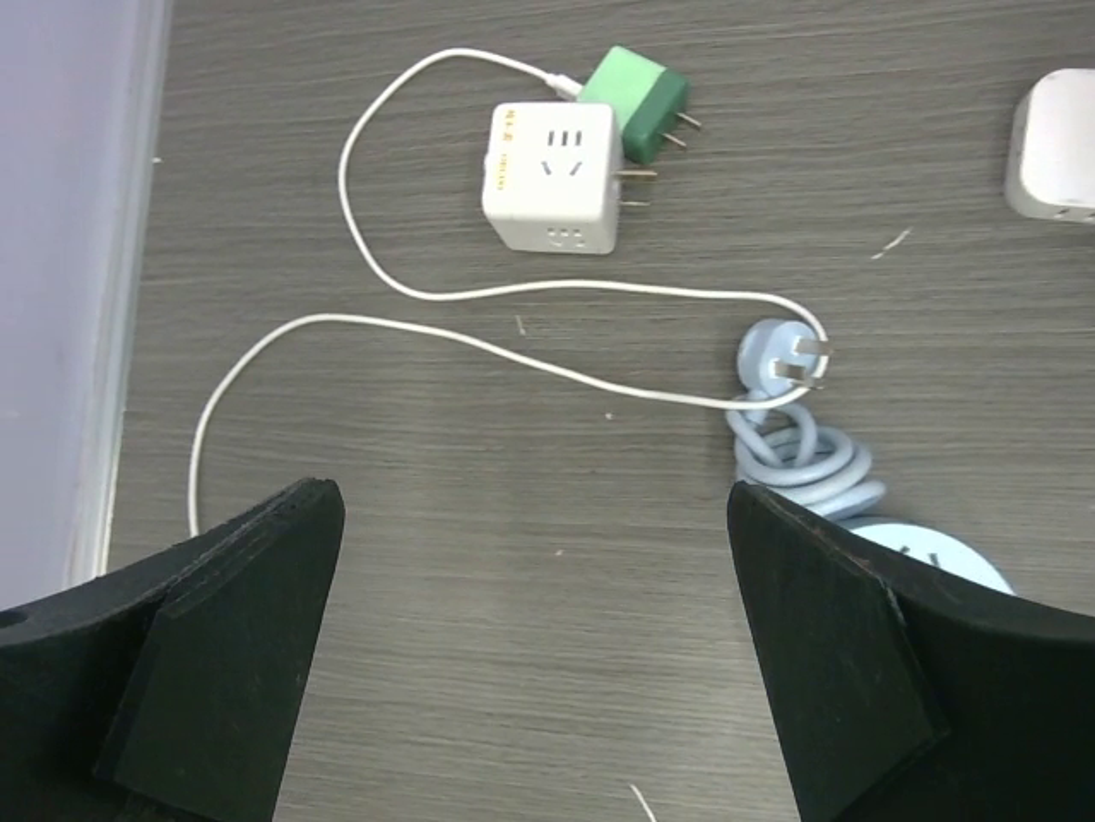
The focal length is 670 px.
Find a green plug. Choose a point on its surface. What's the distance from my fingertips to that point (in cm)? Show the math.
Where the fingertips would meet: at (534, 497), depth ≈ 14.9 cm
Green plug: at (644, 93), depth ≈ 32.7 cm
Ahead = object depth − fingertip depth = 32.7 − 14.9 = 17.8 cm
Right of the fingertips ≈ 5.0 cm
Down from the fingertips ≈ -17.5 cm
Straight-line distance = √(ahead² + right² + down²) = √(17.8² + 5.0² + (-17.5)²) = 25.5 cm
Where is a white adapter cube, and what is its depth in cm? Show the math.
Location: (553, 161)
Opposite edges: (549, 252), (554, 103)
Span in pixels = √((554 − 549)² + (252 − 103)²) = 149 px
Physical span ≈ 6.9 cm
Depth = focal length × physical span ÷ span in pixels = 670 × 6.9 ÷ 149 = 31.0 cm
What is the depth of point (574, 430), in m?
0.34
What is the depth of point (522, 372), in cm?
35.0
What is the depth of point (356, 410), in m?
0.37
